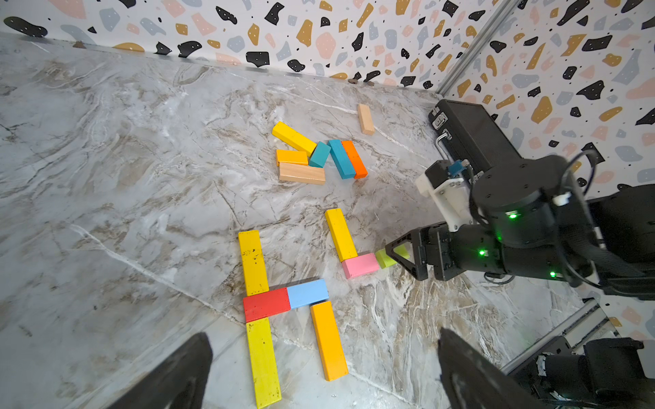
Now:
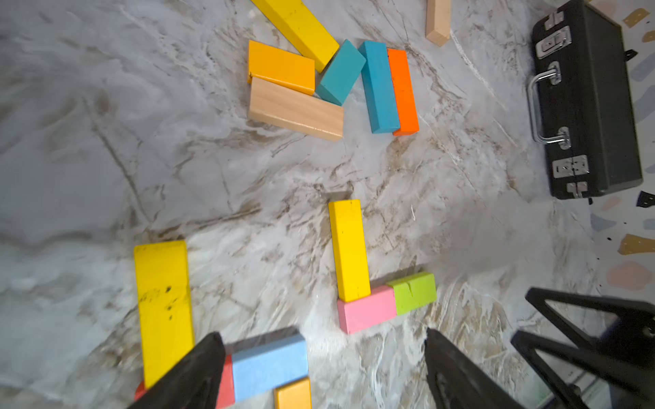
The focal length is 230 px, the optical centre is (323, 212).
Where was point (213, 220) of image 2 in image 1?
[268, 224]
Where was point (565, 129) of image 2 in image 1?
[466, 160]
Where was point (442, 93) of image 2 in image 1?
[379, 155]
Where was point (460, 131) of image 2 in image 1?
[396, 172]
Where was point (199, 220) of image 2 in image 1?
[262, 224]
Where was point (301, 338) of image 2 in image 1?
[321, 279]
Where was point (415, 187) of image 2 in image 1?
[374, 203]
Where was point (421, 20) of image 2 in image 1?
[357, 126]
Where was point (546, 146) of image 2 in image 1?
[462, 173]
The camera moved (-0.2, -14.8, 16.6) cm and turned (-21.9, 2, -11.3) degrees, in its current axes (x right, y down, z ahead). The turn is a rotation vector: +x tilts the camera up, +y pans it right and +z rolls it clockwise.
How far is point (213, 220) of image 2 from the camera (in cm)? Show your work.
Same point in image 1: (268, 224)
Lens distortion: small
With the camera's turn undone = (268, 224) rotated by (21.9, -2, 11.3) degrees = (263, 120)
Parallax in y = 120 − 220 = -100 px
Pixels from centre = 120 − 212 = -92 px
Depth = (focal length × move down − pixels from centre × move ahead) ÷ parallax = (230 × (-14.8) − (-92) × 16.6) ÷ (-100) = (-3404 − (-1527.2)) ÷ (-100) = -1876.8 ÷ (-100) = 18.8 cm
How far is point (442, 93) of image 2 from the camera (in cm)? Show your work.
Same point in image 1: (379, 155)
Lens distortion: small, but non-square pixels can throw off triangulation
Estimated depth ≈ 31.1 cm
